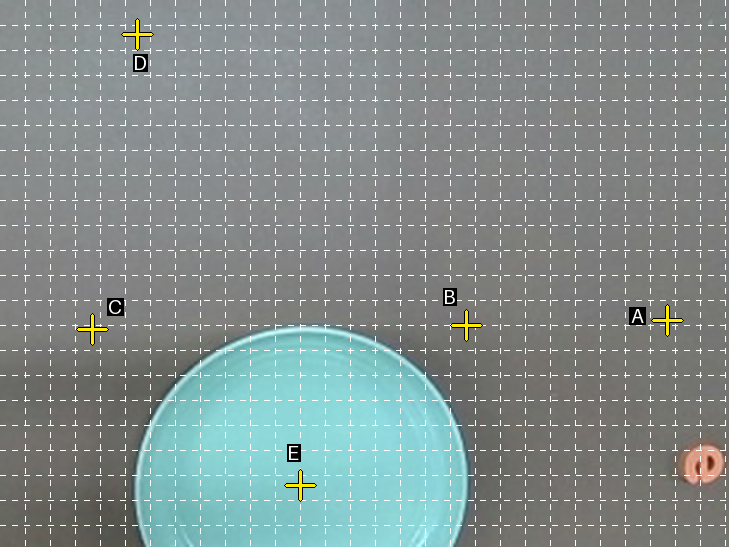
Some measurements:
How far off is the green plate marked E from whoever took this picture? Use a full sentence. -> The green plate marked E has a depth from the camera of 562 millimetres.
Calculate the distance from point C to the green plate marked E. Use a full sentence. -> The distance separating point C and the green plate marked E is roughly 158 millimetres.
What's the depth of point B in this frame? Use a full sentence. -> Point B lies at roughly 578 millimetres from the camera.
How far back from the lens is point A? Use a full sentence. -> Point A is at a depth of 602 millimetres.
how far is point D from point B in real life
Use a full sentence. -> The Euclidean distance from point B to point D measures 257 millimetres.
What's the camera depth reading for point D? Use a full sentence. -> Relative to the camera, point D sits at a depth of 527 millimetres.
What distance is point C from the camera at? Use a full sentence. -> The camera sees point C at a depth of 535 millimetres.
